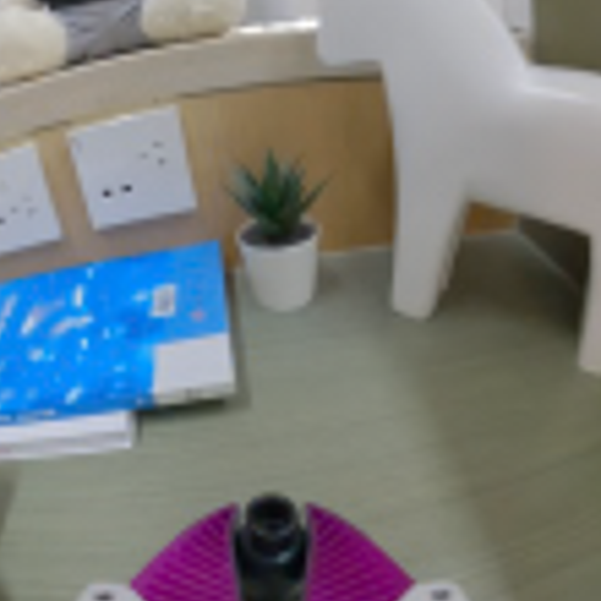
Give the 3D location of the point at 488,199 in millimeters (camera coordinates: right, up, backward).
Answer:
(112, 60, -263)

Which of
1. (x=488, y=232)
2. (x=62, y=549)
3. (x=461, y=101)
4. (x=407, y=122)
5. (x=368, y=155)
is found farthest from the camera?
(x=488, y=232)

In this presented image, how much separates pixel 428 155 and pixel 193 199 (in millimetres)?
186

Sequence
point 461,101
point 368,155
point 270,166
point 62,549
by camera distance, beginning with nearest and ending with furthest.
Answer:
point 62,549, point 461,101, point 270,166, point 368,155

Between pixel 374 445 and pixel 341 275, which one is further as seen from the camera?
pixel 341 275

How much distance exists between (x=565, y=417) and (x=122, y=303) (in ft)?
1.012

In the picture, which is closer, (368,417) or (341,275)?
(368,417)

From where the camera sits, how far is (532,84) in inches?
8.57

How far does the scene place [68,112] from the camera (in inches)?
12.26

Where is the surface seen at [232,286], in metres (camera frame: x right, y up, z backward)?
(-0.055, 0.011, -0.388)

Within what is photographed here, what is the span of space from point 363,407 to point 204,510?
0.110m

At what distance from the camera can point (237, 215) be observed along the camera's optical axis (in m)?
0.386

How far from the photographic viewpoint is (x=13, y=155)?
312 millimetres

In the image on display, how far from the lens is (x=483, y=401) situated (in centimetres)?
27.1

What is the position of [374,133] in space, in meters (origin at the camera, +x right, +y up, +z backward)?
(0.061, 0.134, -0.367)

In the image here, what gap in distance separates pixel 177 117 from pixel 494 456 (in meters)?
0.307

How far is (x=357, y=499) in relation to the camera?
0.739 feet

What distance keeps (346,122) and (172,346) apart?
0.709 ft

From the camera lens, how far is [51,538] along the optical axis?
0.207 m

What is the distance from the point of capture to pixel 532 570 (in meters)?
0.178

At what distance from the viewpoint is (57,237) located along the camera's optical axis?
35.7 cm

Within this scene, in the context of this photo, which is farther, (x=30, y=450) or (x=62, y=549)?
(x=30, y=450)

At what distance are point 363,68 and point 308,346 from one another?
21.7cm
